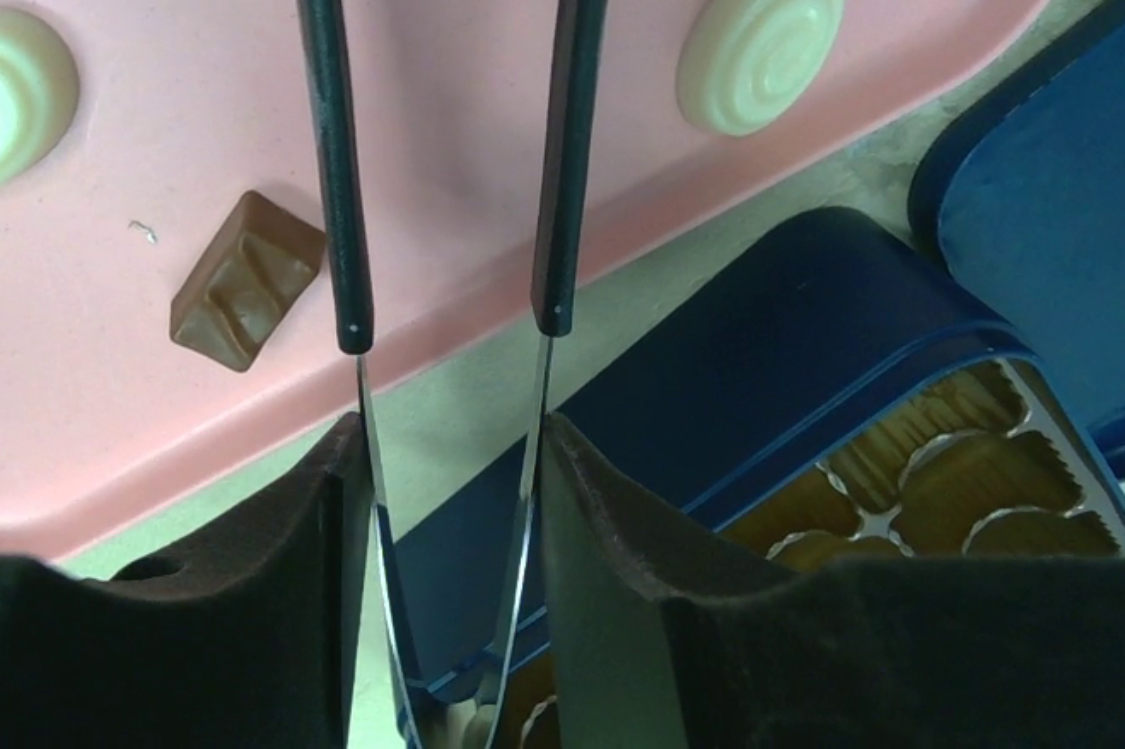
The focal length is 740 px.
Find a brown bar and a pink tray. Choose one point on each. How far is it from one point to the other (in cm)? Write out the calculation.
Brown bar: at (255, 270), depth ≈ 15.2 cm
Pink tray: at (4, 441), depth ≈ 18.4 cm
Difference across the image ≈ 8.2 cm
Depth difference = 18.4 − 15.2 = 3.2 cm
Distance = √(difference across the image² + depth difference²) = √(8.2² + 3.2²) = 8.8 cm
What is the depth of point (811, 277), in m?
0.172
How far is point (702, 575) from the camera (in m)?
0.070
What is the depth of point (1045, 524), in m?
0.198
